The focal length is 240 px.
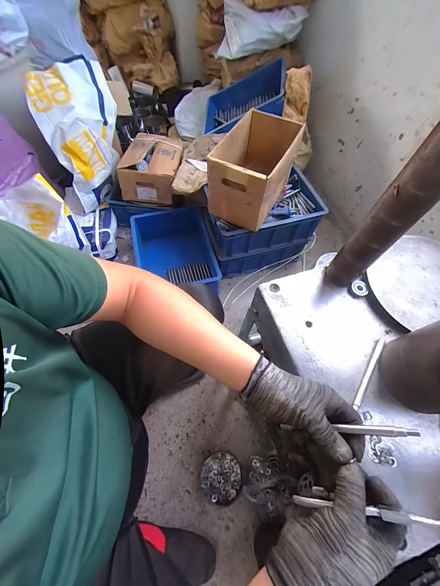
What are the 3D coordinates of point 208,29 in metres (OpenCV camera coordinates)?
(-0.060, -1.338, 1.199)

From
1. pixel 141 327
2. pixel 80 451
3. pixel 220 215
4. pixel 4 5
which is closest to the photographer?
pixel 80 451

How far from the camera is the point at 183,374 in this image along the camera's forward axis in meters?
0.49

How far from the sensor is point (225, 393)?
0.81 metres

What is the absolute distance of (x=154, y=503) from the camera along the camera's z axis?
2.215 feet

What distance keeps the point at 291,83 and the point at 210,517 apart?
59.48 inches

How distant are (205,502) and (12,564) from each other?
2.069ft

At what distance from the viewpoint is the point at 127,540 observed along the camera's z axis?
372 millimetres

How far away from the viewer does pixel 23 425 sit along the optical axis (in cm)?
22.9

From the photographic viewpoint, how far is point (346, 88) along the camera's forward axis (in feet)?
3.31

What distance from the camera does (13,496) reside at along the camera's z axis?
0.688 feet

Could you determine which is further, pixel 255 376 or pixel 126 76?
pixel 126 76

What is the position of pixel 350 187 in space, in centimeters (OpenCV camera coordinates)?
(62.1, -50.1, 112.1)

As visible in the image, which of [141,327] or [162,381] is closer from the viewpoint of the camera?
[141,327]

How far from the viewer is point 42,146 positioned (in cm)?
109.9

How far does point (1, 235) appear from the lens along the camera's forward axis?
222 millimetres

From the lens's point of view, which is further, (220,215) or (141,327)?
(220,215)

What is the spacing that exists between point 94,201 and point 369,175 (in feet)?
3.94

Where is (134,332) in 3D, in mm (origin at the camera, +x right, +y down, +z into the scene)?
(-139, 65, 384)

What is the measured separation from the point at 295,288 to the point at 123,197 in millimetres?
846

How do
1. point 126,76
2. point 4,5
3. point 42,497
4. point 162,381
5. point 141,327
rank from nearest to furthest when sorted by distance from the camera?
point 42,497 → point 141,327 → point 162,381 → point 4,5 → point 126,76

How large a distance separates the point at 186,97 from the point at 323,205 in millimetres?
996

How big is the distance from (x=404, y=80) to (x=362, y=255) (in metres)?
0.83
